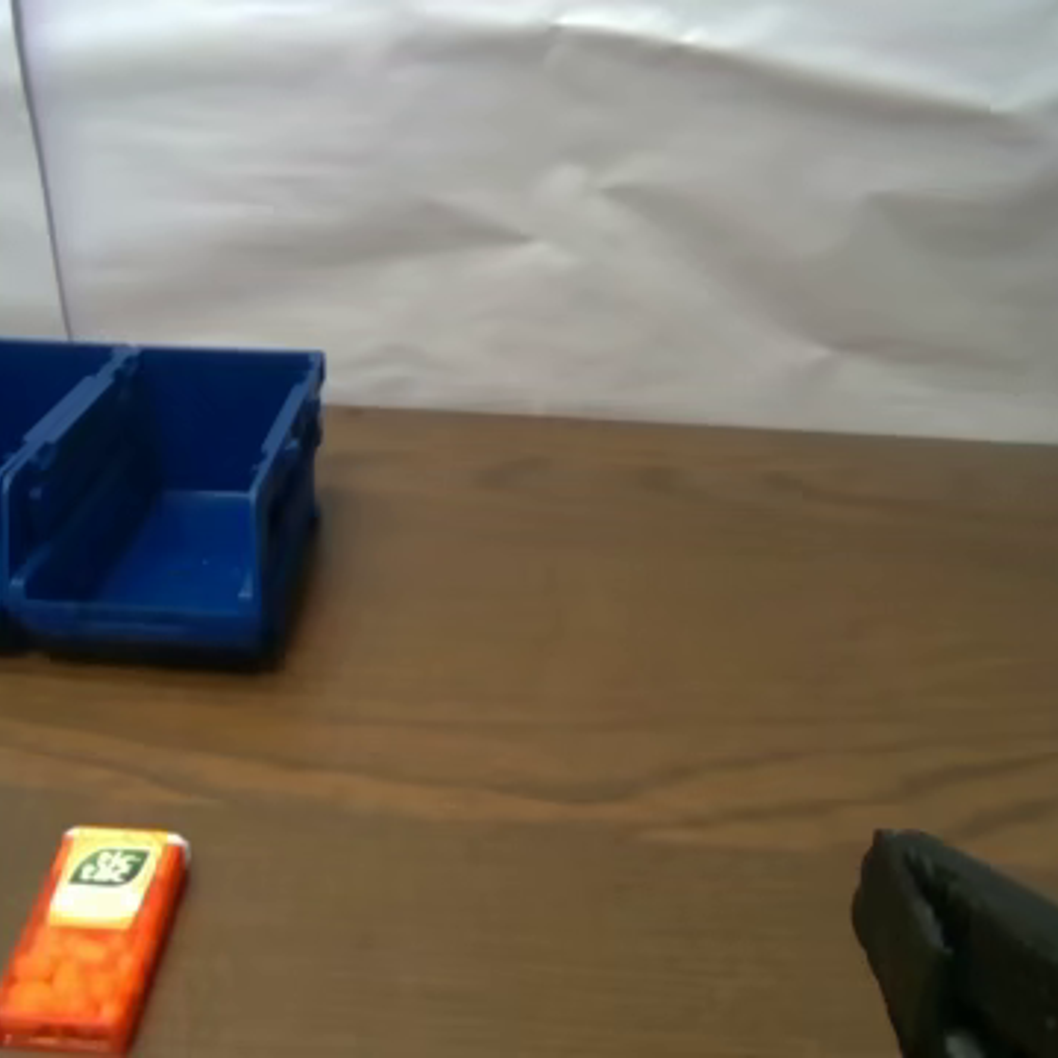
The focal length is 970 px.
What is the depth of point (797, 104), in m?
0.509
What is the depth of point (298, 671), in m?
0.390
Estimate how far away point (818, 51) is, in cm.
49.6
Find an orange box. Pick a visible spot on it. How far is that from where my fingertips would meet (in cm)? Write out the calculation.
Where the fingertips would meet: at (423, 834), depth ≈ 9.9 cm
Orange box: at (69, 994), depth ≈ 25.2 cm
Ahead = object depth - fingertip depth = 25.2 - 9.9 = 15.3 cm
Right of the fingertips ≈ -9.3 cm
Down from the fingertips ≈ 8.9 cm
Straight-line distance = √(ahead² + right² + down²) = √(15.3² + (-9.3)² + 8.9²) = 20.0 cm
